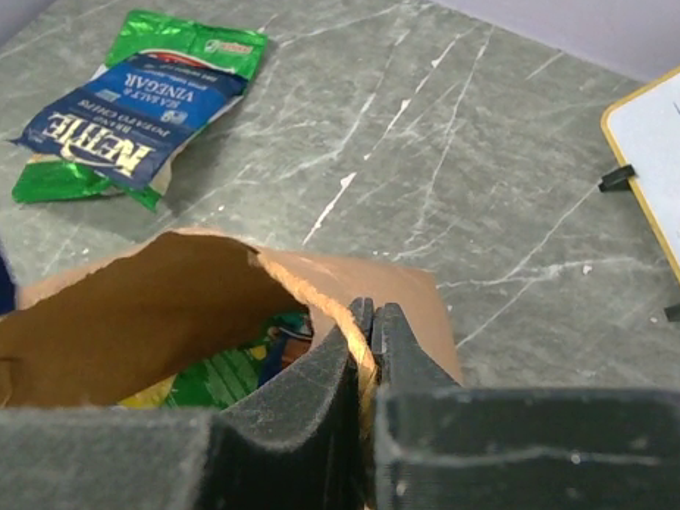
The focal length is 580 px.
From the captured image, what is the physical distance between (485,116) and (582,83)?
0.411 ft

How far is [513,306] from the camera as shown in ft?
1.762

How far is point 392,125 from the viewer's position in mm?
646

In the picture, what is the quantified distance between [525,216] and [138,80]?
0.452 meters

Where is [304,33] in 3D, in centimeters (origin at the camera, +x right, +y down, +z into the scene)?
(-4.4, -27.8, 72.4)

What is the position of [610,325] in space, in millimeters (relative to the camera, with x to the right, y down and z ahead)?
(252, 66, 517)

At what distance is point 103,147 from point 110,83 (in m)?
0.115

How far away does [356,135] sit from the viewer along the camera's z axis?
2.117 feet

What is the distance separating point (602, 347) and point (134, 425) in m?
0.538

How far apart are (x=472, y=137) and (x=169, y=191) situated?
0.335m

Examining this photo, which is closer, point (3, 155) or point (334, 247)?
point (334, 247)

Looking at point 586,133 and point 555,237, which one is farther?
point 586,133

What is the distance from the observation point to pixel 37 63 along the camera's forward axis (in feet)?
2.471

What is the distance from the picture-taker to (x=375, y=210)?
60.1 cm

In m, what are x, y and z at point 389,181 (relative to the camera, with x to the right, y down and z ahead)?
(0.054, -0.079, 0.614)

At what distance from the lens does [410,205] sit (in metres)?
0.598

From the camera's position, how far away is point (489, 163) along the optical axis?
1.996ft

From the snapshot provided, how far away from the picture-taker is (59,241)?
2.071 feet

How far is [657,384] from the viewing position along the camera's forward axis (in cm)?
48.8

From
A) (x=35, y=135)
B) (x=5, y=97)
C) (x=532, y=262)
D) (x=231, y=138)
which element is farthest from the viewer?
(x=5, y=97)

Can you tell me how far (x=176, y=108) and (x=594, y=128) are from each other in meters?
0.457

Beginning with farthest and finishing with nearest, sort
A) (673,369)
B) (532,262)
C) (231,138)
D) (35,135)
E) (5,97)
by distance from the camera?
1. (5,97)
2. (231,138)
3. (35,135)
4. (532,262)
5. (673,369)
